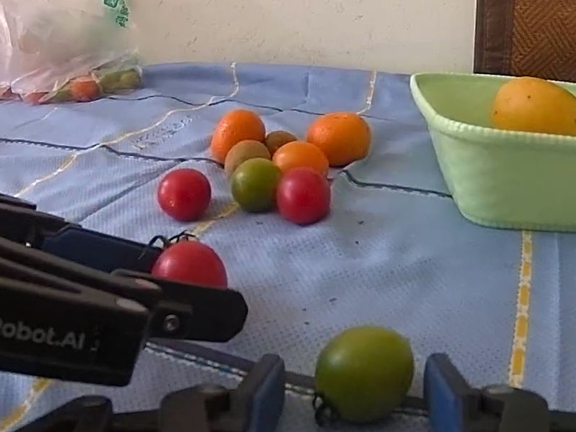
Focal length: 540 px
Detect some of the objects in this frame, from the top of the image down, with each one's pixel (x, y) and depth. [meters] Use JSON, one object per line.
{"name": "orange fruit", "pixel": [236, 126], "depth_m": 0.326}
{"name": "orange fruit", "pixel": [344, 137], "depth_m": 0.332}
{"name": "brown round fruit", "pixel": [243, 151], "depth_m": 0.305}
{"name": "orange fruit", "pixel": [289, 156], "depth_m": 0.296}
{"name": "green tomato", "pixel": [254, 183], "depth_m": 0.273}
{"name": "green tomato", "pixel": [363, 373], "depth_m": 0.138}

